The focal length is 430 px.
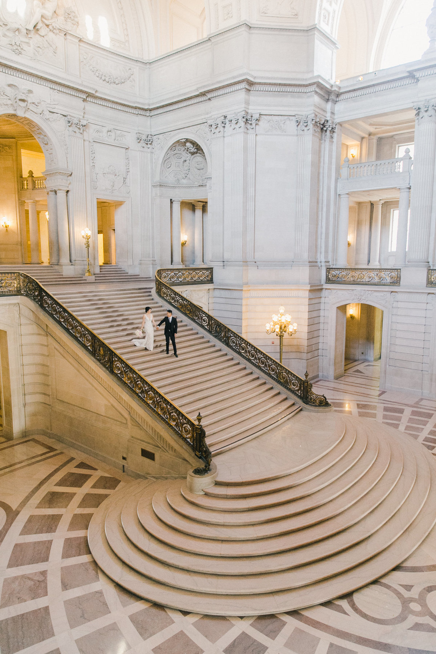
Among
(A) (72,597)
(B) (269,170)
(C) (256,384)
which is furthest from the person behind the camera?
(B) (269,170)

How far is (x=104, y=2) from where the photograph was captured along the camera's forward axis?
1700 cm

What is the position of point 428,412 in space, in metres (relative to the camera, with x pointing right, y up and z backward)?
(6.53, -2.65, -13.48)

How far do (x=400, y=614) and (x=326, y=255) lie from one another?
43.3 feet

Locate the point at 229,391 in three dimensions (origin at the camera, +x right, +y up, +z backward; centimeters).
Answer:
(30, -168, -1127)

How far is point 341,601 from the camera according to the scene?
6105 millimetres

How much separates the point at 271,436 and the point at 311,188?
9947 mm

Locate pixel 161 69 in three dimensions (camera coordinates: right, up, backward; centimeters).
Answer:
(-232, 1065, -1794)

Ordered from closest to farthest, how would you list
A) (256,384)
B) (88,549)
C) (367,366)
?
1. (88,549)
2. (256,384)
3. (367,366)

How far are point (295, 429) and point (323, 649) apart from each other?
210 inches

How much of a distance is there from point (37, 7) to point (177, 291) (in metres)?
10.5

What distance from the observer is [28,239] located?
2077 centimetres

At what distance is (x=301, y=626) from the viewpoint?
5680 millimetres

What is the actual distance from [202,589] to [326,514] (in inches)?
99.6

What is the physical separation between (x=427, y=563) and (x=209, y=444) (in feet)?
14.1

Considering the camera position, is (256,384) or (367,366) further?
(367,366)

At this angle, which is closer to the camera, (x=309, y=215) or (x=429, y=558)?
(x=429, y=558)

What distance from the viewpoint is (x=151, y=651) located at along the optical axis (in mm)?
5305

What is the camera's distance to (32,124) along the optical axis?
1530 centimetres

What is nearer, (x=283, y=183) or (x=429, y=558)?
(x=429, y=558)

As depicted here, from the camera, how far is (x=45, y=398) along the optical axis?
478 inches

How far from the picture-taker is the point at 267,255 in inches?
639

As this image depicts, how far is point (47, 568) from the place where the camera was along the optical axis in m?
6.84
